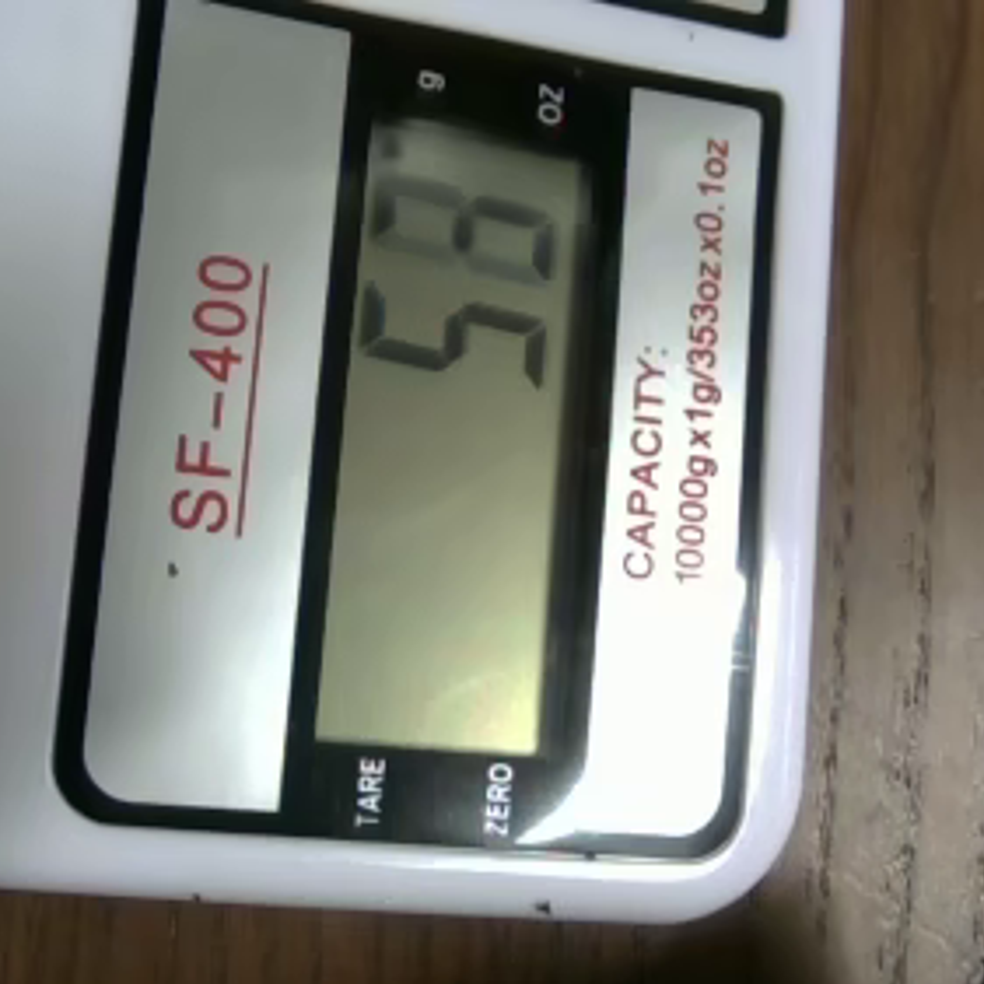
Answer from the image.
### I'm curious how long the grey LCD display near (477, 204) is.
5.2 cm

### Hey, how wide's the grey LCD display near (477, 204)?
1.8 cm

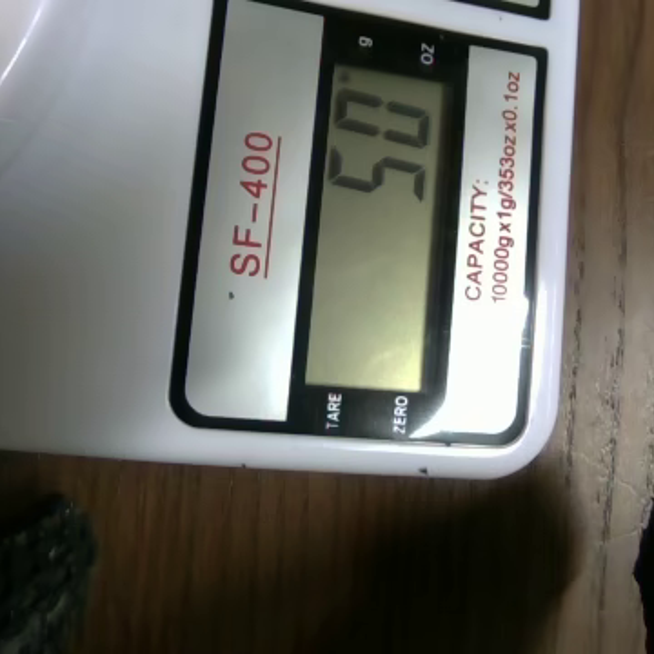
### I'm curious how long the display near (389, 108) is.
5.2 cm

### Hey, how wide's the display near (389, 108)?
1.8 cm

